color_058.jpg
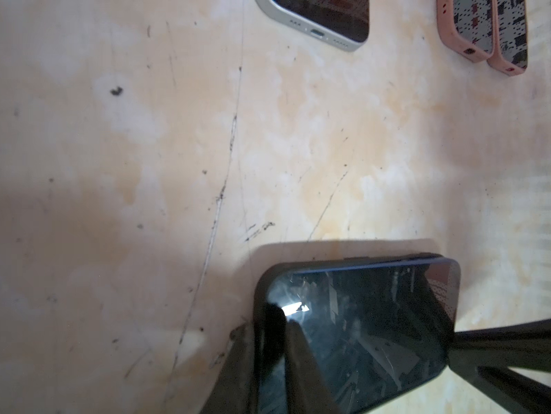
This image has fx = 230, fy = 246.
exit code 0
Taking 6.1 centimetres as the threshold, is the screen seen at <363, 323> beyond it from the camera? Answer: yes
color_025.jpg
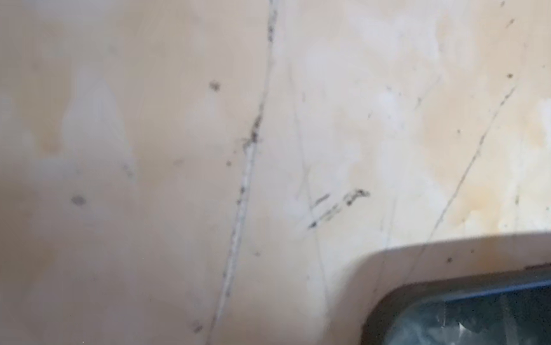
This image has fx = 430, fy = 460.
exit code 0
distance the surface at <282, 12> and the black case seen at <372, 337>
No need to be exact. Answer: Roughly 7 centimetres in a straight line.
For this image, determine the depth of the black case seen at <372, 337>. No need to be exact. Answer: It's about 9 centimetres away.
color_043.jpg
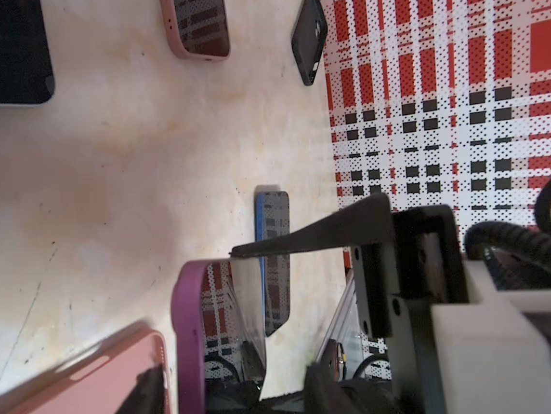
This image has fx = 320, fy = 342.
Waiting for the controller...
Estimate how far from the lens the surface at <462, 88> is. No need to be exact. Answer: 58 centimetres.
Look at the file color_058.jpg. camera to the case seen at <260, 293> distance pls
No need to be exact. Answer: It's 10 centimetres away.
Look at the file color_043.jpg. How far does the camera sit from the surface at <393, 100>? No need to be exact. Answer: 63 centimetres from the camera.
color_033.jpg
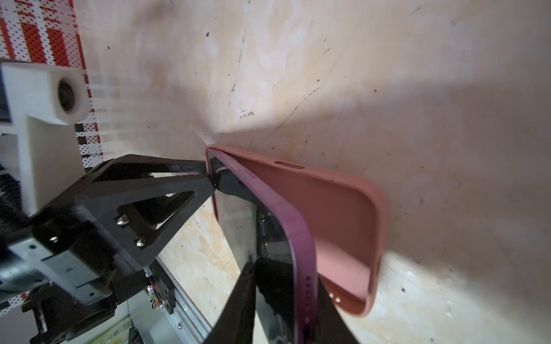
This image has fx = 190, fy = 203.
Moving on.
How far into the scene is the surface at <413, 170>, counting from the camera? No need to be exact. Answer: 9 centimetres, roughly.
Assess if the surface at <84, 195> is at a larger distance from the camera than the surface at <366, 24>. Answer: yes
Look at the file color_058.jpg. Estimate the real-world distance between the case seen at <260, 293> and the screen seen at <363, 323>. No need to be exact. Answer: ~6 centimetres
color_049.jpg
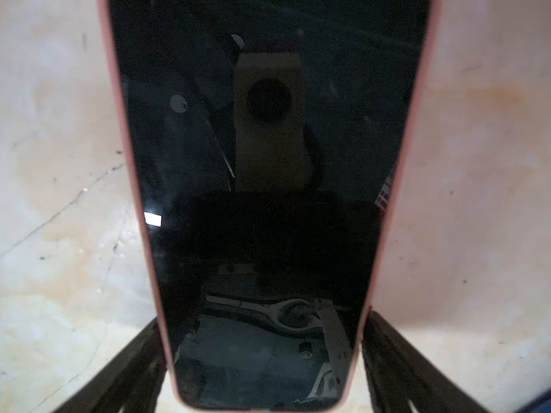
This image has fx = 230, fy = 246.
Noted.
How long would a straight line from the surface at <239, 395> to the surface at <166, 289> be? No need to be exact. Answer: roughly 6 centimetres
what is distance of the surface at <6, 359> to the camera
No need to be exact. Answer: The camera is 10 centimetres from the surface at <6, 359>.
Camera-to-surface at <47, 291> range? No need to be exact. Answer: The surface at <47, 291> sits about 9 centimetres away.
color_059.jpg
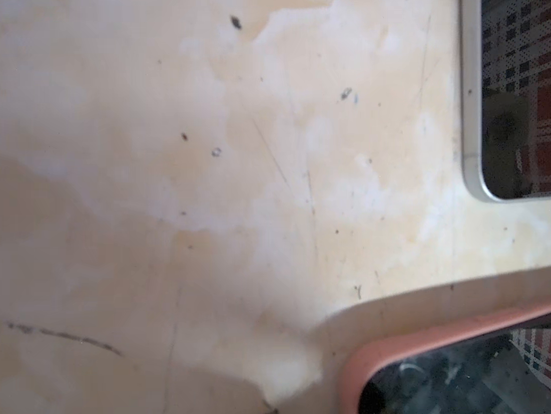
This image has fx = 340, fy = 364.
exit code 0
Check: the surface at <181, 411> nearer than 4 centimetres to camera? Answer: no
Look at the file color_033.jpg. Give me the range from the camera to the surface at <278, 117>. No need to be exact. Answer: The camera is 13 centimetres from the surface at <278, 117>.
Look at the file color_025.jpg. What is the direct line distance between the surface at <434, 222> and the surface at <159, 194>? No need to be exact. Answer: About 6 centimetres.
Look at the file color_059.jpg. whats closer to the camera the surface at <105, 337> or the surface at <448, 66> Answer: It's the surface at <105, 337>.
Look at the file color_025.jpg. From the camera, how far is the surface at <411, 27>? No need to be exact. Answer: 10 centimetres or so.
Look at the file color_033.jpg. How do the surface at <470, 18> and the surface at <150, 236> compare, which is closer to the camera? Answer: The surface at <470, 18> sits closer.
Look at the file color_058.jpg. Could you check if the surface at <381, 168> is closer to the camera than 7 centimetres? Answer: no
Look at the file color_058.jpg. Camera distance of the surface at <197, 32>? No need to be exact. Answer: That's 9 centimetres.
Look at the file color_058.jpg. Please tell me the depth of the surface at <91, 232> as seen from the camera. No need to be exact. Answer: Somewhere near 7 centimetres.
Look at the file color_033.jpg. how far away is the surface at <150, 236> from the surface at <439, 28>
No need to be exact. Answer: They're about 20 centimetres apart.
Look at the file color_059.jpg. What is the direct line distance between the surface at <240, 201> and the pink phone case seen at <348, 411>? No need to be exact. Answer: I get 7 centimetres.
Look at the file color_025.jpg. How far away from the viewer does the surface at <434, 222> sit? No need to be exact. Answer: Somewhere near 10 centimetres.
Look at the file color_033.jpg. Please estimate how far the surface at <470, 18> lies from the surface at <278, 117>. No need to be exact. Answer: I'd say 9 centimetres.
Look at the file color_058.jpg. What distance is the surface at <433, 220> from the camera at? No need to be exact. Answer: Close to 18 centimetres.
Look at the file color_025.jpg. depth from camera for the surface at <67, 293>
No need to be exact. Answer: Roughly 8 centimetres from the viewpoint.
